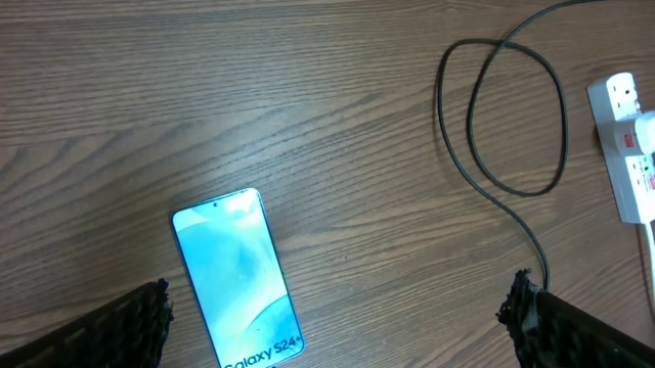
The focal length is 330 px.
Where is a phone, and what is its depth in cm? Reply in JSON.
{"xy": [221, 229], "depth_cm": 28.0}
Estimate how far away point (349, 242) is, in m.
0.329
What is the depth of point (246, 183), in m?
0.296
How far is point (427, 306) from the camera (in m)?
0.359
